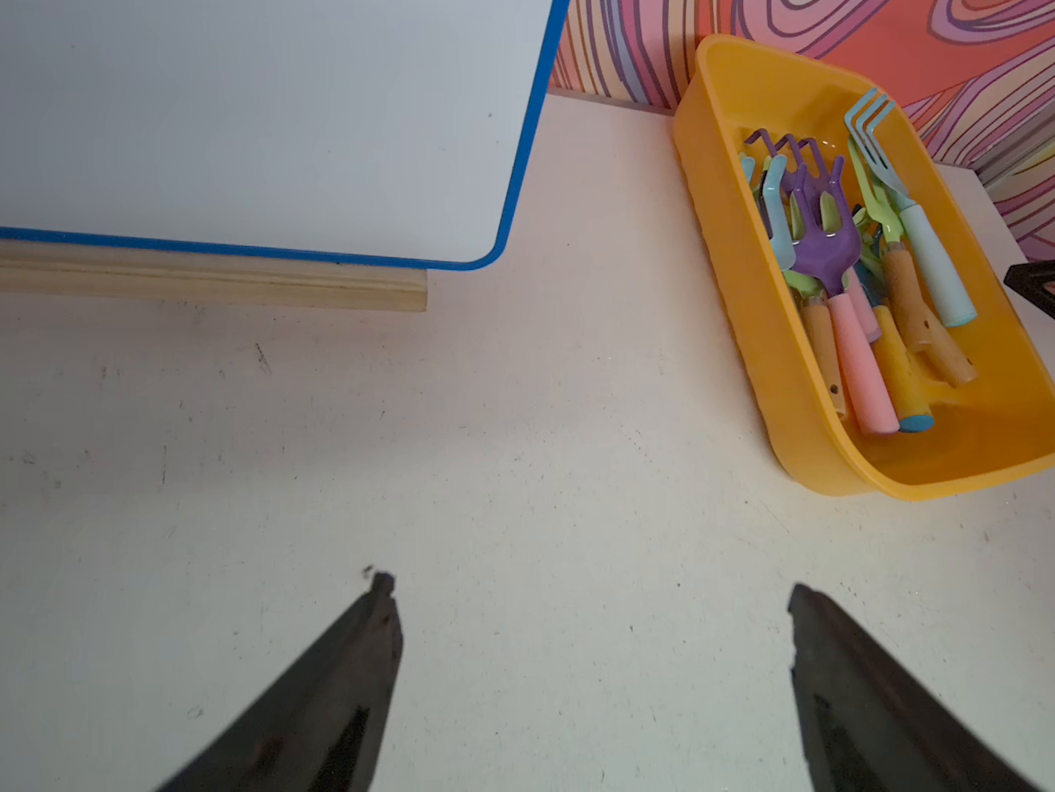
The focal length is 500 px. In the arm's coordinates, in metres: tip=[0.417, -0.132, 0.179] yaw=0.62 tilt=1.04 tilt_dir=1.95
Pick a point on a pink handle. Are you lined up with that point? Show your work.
Pink handle: at (862, 375)
Where the gripper would land, going straight down: (455, 634)
Offset right in the image ≈ 0.277 m
Offset up in the image ≈ 0.160 m
Image right, in the arm's axes = (cos(yaw), sin(yaw)) = (cos(0.62), sin(0.62)) = (0.814, 0.581)
Image up, in the arm's axes = (-sin(yaw), cos(yaw)) = (-0.581, 0.814)
Move = offset right × image right + offset up × image up = 0.277 × (0.814, 0.581) + 0.160 × (-0.581, 0.814) = (0.133, 0.291) m
New position = tip + move = (0.417, -0.132) + (0.133, 0.291) = (0.550, 0.159) m
Distance to move = √(0.133² + 0.291²) = 0.320 m
Lined up (within 0.02 m)? 0.320 ≥ 0.02, so no
